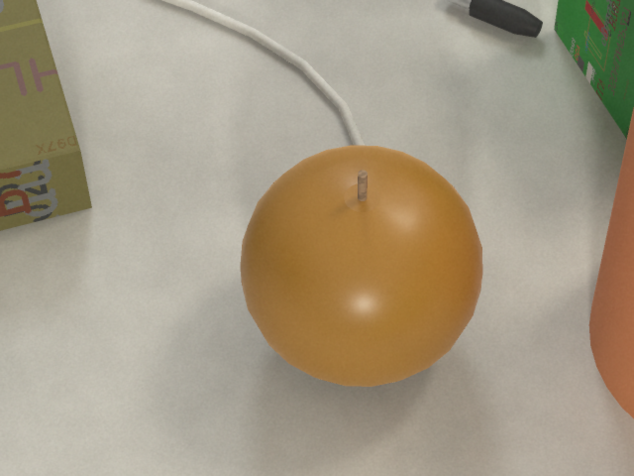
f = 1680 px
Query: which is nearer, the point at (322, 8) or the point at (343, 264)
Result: the point at (343, 264)
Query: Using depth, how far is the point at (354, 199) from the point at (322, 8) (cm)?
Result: 14.4 cm
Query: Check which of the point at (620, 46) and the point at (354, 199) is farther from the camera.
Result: the point at (620, 46)
